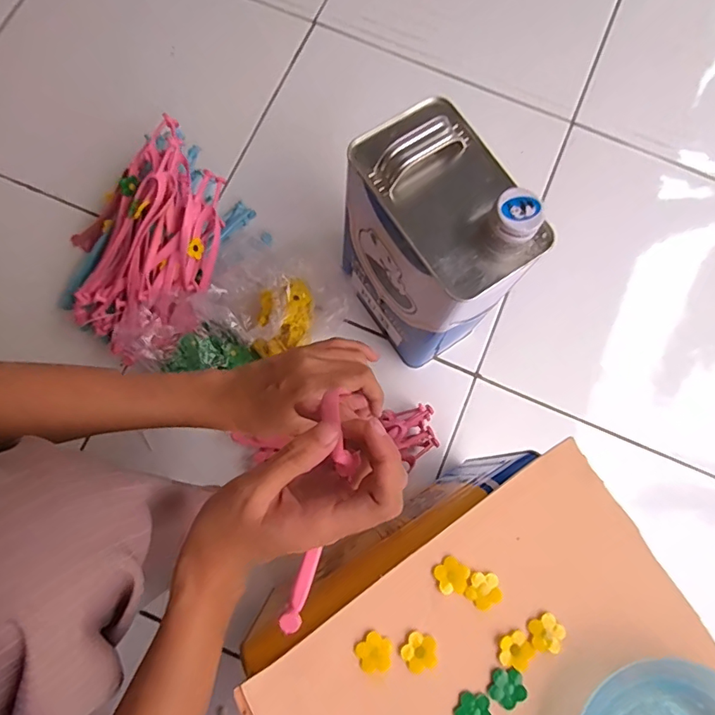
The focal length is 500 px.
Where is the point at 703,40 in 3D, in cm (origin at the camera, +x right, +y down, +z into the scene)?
(51.5, -47.1, 76.3)

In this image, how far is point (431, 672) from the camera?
12.65 inches

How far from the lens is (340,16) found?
2.381ft

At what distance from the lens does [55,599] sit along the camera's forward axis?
21.3 cm

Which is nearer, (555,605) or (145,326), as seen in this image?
(555,605)

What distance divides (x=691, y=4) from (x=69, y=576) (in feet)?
3.463

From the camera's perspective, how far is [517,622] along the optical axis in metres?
0.330

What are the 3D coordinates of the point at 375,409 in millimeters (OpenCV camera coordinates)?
(14, 39, 379)

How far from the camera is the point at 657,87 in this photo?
2.433ft

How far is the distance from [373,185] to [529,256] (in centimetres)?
14.1

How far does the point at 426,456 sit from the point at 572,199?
46.6 centimetres

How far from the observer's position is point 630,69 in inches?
29.19

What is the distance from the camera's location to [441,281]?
15.89 inches

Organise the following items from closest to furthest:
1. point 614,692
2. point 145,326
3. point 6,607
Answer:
point 6,607
point 614,692
point 145,326

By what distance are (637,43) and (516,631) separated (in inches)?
32.72

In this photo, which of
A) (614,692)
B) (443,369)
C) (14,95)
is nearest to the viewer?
(614,692)

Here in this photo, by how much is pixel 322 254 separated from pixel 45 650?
49.8 centimetres

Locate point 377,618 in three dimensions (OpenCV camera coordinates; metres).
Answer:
(0.013, 0.172, 0.328)

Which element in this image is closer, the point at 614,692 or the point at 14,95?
the point at 614,692

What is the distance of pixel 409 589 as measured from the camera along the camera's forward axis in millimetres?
332

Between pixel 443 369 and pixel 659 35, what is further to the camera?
pixel 659 35

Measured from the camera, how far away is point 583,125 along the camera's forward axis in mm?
709

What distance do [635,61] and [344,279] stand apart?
556mm
